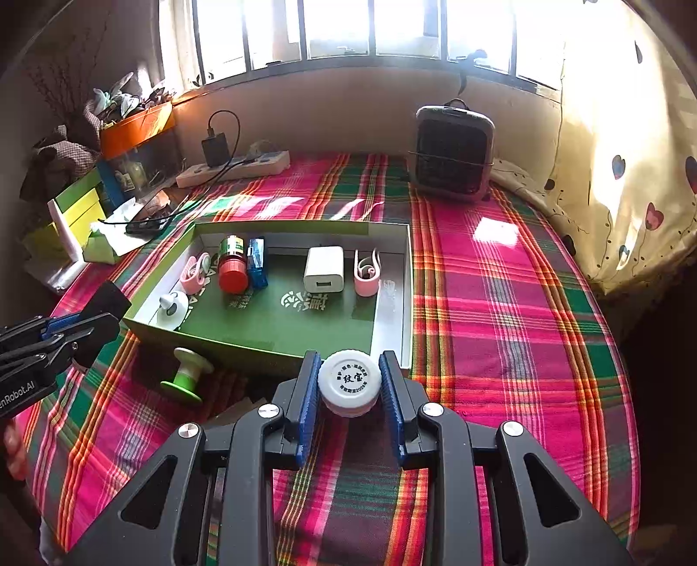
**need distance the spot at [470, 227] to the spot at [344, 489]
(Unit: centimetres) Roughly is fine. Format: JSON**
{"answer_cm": 30}

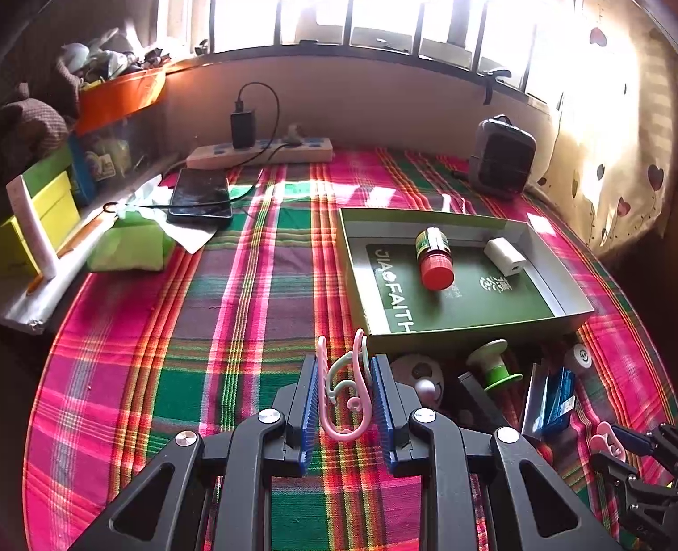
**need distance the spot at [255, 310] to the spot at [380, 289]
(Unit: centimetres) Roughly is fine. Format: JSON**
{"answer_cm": 10}

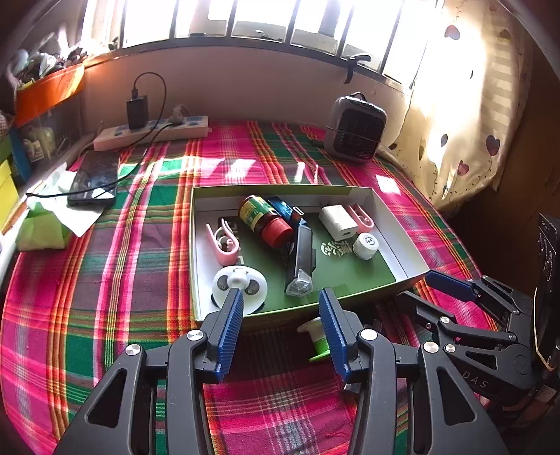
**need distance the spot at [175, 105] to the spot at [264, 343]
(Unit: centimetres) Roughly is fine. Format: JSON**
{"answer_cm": 53}

